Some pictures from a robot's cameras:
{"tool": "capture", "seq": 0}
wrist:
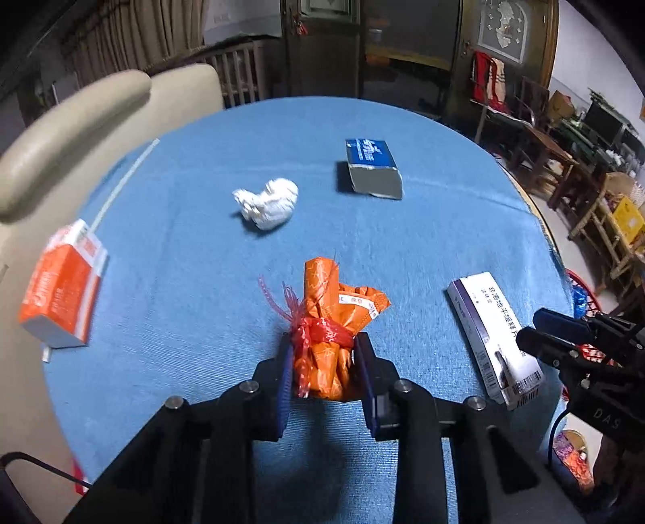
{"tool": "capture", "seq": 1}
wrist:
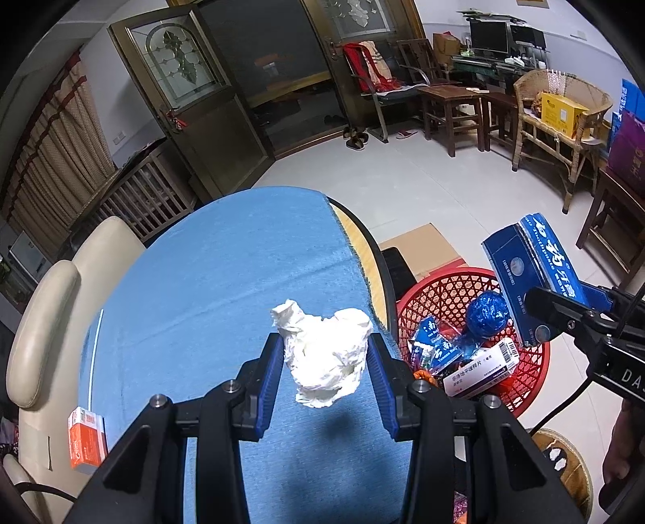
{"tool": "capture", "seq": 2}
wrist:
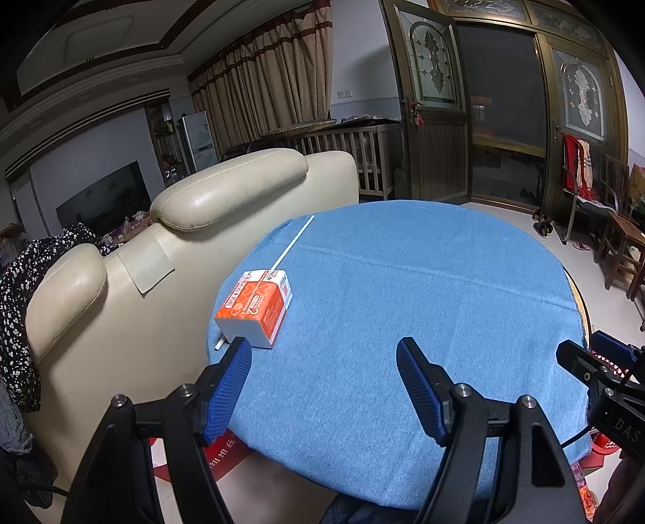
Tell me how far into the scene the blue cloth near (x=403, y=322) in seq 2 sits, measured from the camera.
Around 0.390m
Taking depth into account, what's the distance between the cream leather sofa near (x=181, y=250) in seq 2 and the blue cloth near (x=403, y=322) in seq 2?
Around 0.522m
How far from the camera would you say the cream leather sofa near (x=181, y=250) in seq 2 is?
Around 0.539m
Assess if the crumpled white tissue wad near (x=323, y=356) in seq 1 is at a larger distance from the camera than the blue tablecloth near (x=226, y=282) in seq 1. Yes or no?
No
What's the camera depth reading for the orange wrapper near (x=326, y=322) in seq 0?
Around 0.114m
